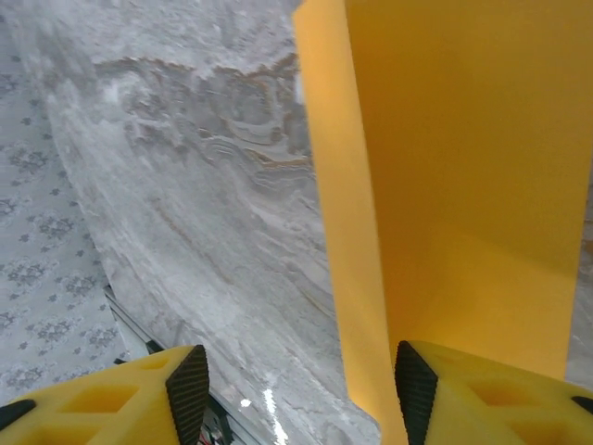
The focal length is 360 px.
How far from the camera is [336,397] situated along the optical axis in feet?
0.710

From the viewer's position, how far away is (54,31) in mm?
347

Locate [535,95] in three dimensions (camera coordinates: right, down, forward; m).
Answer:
(0.061, -0.033, 0.092)

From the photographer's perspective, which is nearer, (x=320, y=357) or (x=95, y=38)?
(x=320, y=357)

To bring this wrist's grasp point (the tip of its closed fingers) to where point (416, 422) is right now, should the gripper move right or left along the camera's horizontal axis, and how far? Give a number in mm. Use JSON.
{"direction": "right", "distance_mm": 27}

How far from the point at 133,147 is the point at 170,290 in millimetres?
154

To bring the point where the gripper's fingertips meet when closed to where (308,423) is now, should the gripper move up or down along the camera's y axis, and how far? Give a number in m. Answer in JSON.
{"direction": "down", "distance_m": 0.108}

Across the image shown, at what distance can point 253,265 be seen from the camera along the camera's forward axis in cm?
23.1

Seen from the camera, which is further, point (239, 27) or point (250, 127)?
point (250, 127)

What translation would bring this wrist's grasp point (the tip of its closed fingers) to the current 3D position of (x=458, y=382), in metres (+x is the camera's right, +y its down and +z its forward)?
(0.029, -0.005, -0.026)

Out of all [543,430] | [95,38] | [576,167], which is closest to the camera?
[543,430]

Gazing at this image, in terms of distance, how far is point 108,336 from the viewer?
701 mm

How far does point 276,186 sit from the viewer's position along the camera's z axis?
184 mm

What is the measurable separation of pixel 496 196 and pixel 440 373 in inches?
2.43

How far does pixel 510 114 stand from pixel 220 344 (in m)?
0.299

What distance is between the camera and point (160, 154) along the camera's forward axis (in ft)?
0.889

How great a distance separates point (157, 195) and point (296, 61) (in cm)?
20.3

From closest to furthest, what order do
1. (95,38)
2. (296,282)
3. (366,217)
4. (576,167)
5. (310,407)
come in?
(576,167) → (366,217) → (296,282) → (310,407) → (95,38)

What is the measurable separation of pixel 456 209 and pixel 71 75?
38.9 centimetres

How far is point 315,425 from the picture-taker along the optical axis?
25.0 cm

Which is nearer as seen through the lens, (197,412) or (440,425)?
(440,425)

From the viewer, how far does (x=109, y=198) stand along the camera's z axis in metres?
0.417

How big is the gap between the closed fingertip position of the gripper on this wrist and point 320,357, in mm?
129

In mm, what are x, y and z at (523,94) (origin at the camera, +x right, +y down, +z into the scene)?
(59, -34, 94)

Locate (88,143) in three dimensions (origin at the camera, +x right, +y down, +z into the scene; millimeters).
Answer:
(-232, -88, 398)

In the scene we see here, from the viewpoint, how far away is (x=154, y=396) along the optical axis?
0.067 m
